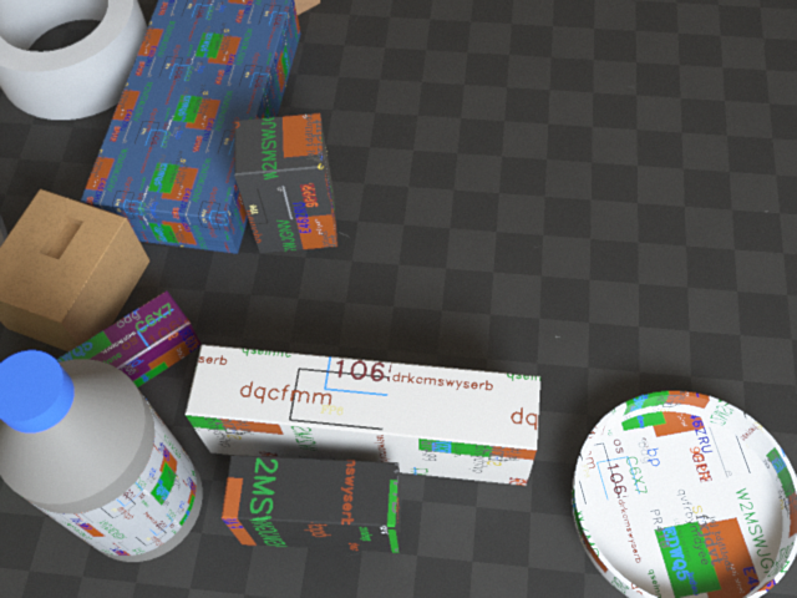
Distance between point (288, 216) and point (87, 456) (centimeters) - 21 cm
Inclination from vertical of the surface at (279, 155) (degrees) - 90 deg
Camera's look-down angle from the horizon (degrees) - 62 deg
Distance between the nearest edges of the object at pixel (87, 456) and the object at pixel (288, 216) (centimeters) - 13 cm
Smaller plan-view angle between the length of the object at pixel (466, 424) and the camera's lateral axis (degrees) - 7 deg
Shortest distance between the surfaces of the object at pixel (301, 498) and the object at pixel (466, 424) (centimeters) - 1 cm
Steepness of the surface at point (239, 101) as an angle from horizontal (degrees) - 0 deg
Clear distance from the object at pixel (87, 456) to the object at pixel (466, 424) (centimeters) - 1 cm
